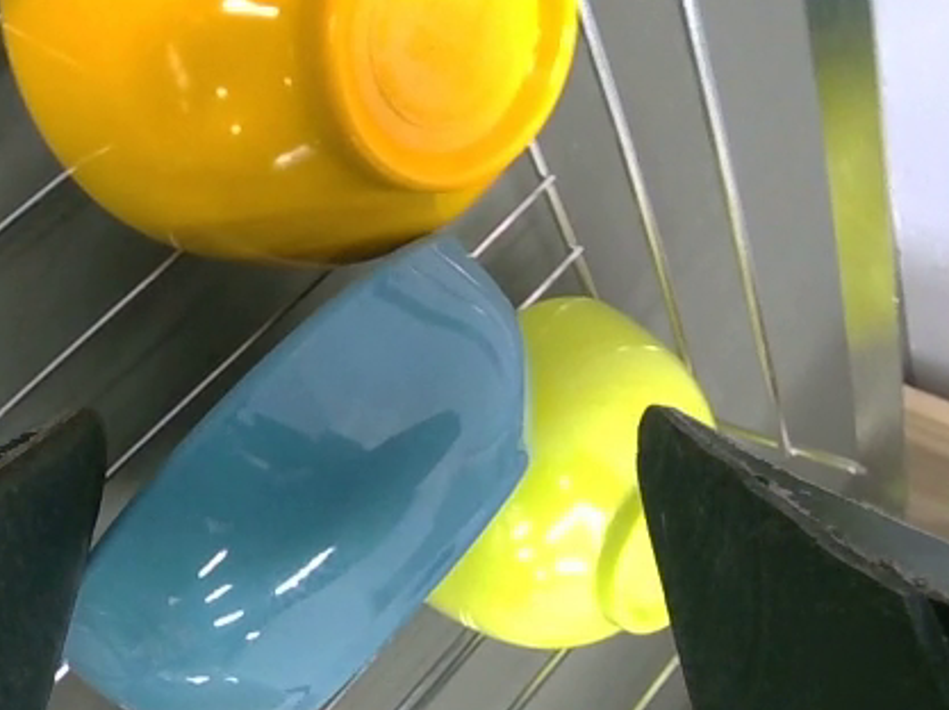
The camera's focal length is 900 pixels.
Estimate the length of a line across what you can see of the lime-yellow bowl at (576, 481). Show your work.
True span ≈ 9.8 cm
Edges: (536, 648), (640, 327)
Span in pixels = sqrt((640 - 536)^2 + (648 - 327)^2) = 337 px
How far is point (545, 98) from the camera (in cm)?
15.9
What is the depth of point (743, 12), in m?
0.321
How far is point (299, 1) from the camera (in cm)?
12.7
